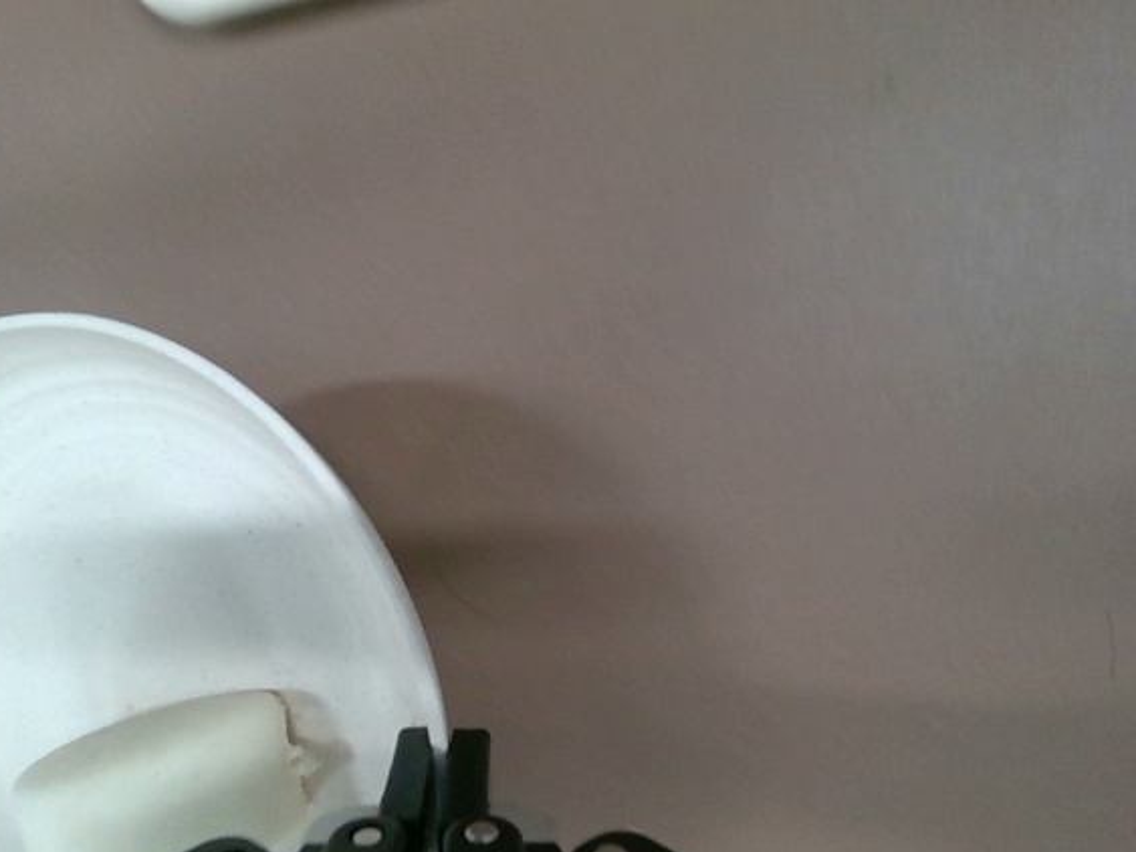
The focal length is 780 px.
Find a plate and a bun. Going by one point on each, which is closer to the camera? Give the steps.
Plate: at (87, 525), depth ≈ 19.7 cm
Bun: at (158, 798), depth ≈ 17.5 cm
Depths: 17.5 < 19.7
Closer: bun
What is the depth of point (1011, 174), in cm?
20.4
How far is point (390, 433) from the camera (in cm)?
25.3
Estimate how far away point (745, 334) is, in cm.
22.5
